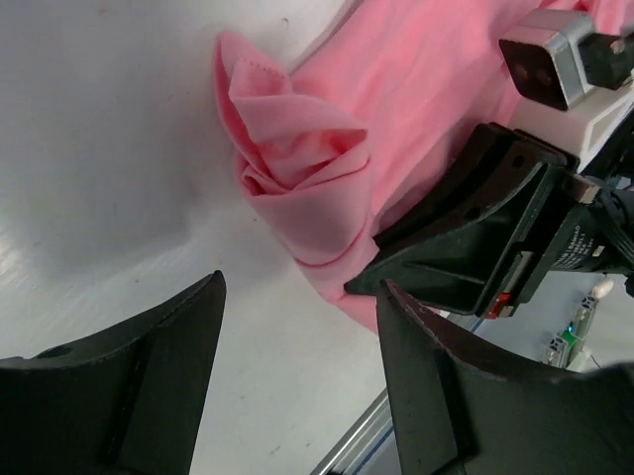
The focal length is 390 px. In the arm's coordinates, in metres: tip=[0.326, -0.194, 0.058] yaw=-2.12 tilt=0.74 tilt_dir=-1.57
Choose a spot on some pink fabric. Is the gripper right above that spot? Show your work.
Pink fabric: pixel (347, 139)
Spot straight below the gripper: (239, 236)
Gap right in the image: about 0.034 m
Gap up in the image: about 0.048 m
Image right, in the arm's axes = (cos(yaw), sin(yaw)) = (cos(-2.12), sin(-2.12)) = (-0.522, -0.853)
Image up, in the arm's axes = (-sin(yaw), cos(yaw)) = (0.853, -0.522)
Move = gap right * image right + gap up * image up = 0.034 * (-0.522, -0.853) + 0.048 * (0.853, -0.522) = (0.023, -0.054) m
Goal = tip + move = (0.326, -0.194) + (0.023, -0.054) = (0.349, -0.248) m
Length of the move = sqrt(0.023^2 + (-0.054)^2) = 0.059 m
Lined up (within 0.02 m)? 0.059 >= 0.02, so no
